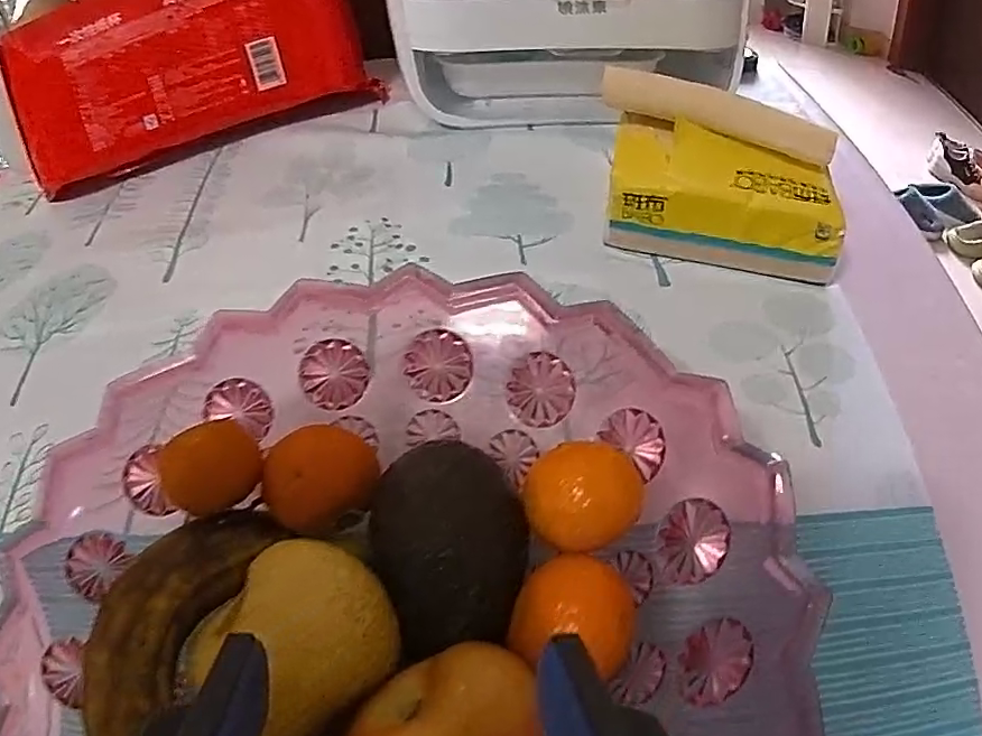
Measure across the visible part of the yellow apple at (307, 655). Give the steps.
Physical size ~ 4.9 cm
Opposite edges: (237, 596), (360, 700)
Apparent size = sqrt((360 - 237)**2 + (700 - 596)**2) = 161 px
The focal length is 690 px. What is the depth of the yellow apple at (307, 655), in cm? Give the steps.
Depth = focal length * physical size / apparent size = 690 * 4.9 / 161 = 21.0 cm
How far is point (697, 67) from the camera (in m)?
0.389
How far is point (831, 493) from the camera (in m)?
0.261
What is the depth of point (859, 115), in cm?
175.1
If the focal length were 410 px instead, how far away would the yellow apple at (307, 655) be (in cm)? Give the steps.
Depth = focal length * physical size / apparent size = 410 * 4.9 / 161 = 12.5 cm
